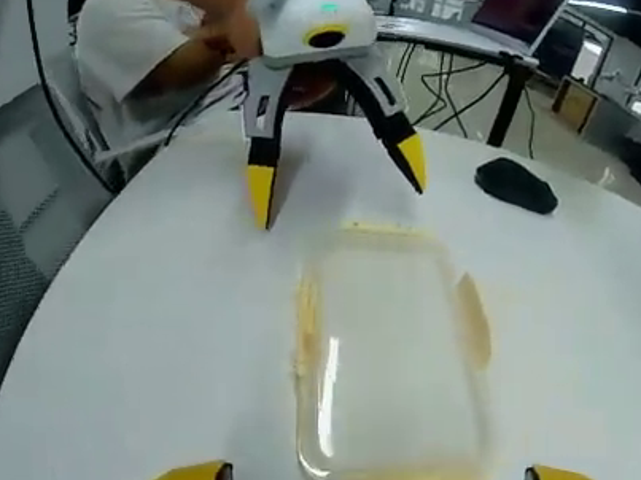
- Tell me the distance from the viewpoint to the spot at (501, 388). Answer in centimetres.
- Approximately 17.0 cm.
- Tell me the distance from the viewpoint to the spot at (457, 174). Answer in centimetres.
- Approximately 36.6 cm.
- Tell me the distance from the viewpoint to the spot at (142, 474). Answer in centimetres.
- Approximately 12.7 cm.
- Tell me the distance from the viewpoint to the spot at (333, 207). Answer in centimetres.
- Approximately 29.6 cm.
- Tell me the distance from the viewpoint to the spot at (425, 372). Answer in centimetres.
- Approximately 17.9 cm.
- Tell me the distance from the viewpoint to the spot at (169, 390). Answer in centimetres.
- Approximately 16.6 cm.
- Let me know the depth of the spot at (159, 188). Answer in centimetres.
- Approximately 31.9 cm.
